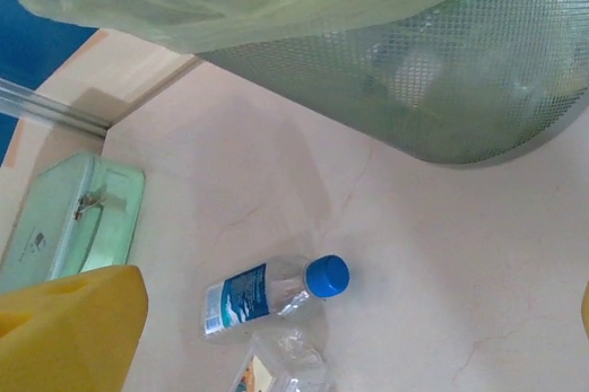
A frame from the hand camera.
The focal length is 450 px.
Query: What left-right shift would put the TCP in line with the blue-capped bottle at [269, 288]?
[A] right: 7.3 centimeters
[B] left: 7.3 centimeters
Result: B
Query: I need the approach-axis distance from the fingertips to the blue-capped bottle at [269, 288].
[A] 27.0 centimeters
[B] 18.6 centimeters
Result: B
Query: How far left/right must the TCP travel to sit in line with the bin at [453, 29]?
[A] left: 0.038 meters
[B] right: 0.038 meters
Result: B
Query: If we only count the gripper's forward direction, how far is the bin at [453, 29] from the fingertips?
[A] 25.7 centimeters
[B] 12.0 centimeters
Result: B
